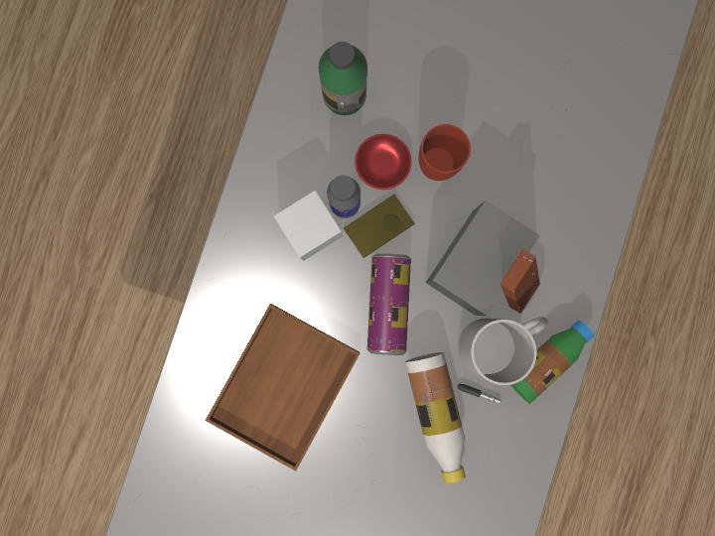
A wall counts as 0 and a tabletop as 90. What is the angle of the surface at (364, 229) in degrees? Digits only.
90
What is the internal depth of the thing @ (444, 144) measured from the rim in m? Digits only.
0.088
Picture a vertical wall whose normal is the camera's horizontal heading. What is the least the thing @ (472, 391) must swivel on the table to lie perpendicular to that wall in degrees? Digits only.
69
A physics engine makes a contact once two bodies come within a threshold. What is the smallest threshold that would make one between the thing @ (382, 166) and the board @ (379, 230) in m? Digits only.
0.011
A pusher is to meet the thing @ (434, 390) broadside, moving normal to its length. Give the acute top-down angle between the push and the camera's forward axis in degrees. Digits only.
76
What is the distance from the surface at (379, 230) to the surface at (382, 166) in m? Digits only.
0.092
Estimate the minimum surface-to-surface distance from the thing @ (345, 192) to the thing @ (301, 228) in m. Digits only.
0.007
